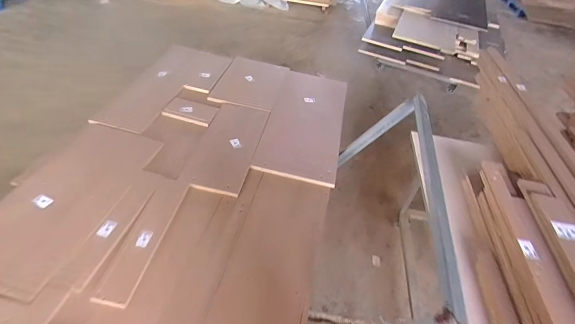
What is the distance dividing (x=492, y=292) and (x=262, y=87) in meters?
1.459

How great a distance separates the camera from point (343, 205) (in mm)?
2200

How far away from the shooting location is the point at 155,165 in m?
1.352

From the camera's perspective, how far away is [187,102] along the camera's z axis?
172.7cm

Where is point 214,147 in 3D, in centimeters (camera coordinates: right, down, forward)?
(-33.1, -6.5, 150.4)

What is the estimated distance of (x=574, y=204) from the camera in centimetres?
110.6

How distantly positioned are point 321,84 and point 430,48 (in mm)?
999

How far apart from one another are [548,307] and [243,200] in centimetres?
99.9

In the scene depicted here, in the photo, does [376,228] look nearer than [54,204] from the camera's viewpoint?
No

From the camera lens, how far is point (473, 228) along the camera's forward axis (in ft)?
3.916

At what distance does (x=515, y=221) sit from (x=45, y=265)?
1504 millimetres

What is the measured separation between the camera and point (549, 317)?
881 mm

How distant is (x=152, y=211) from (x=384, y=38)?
7.103ft

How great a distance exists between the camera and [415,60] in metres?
2.576

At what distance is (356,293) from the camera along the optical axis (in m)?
1.616

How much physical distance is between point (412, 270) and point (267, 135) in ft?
3.074

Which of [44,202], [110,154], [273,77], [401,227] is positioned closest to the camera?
[44,202]

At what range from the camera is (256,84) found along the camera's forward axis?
1943mm

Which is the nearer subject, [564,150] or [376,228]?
[564,150]

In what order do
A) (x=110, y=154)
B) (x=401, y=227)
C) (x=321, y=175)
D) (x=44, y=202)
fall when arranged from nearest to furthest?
(x=44, y=202), (x=110, y=154), (x=321, y=175), (x=401, y=227)

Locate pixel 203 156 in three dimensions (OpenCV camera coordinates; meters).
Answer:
(-0.369, -0.025, 1.454)

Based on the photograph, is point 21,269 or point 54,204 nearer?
point 21,269

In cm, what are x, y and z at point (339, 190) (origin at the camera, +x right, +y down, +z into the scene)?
(35.9, 19.4, 227.0)
